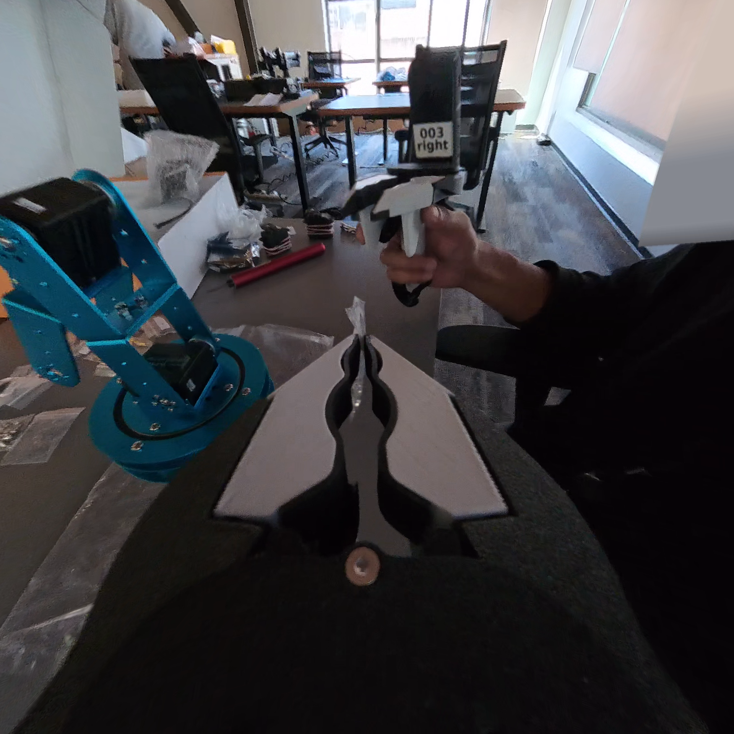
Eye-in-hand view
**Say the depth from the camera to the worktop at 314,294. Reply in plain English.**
Approximately 442 mm.

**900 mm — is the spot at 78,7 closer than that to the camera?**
Yes

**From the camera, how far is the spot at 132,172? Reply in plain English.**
Roughly 2380 mm from the viewpoint.

